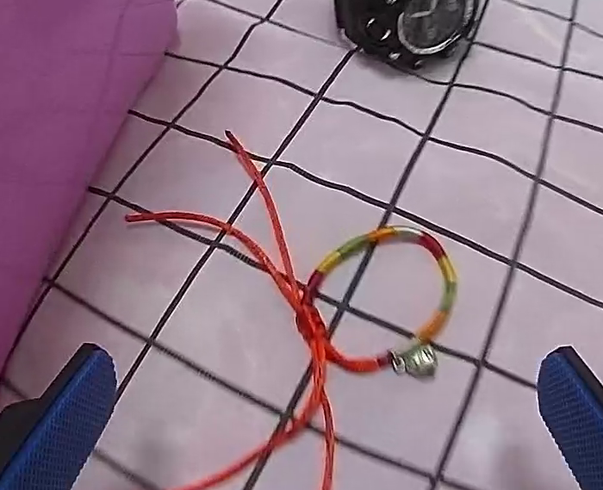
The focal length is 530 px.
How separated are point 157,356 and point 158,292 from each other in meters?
0.022

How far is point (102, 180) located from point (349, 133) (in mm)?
96

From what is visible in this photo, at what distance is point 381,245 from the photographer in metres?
0.174

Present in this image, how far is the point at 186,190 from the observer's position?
0.186m

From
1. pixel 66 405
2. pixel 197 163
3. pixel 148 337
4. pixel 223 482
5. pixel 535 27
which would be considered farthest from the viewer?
pixel 535 27

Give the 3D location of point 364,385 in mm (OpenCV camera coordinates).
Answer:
(18, 42, 152)

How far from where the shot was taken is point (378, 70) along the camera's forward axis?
0.709 ft

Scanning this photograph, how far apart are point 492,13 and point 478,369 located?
182 millimetres

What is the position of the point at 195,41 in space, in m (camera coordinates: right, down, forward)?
(-0.050, -0.093, 0.228)

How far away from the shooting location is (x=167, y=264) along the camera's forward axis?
0.172 meters

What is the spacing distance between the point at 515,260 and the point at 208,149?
0.118 meters

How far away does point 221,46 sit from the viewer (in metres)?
0.225

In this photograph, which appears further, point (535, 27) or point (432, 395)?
point (535, 27)

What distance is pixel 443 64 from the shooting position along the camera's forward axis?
220 mm

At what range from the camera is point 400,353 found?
15.6cm

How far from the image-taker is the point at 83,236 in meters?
0.179

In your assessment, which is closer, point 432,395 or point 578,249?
point 432,395

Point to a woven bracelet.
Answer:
[389, 298]
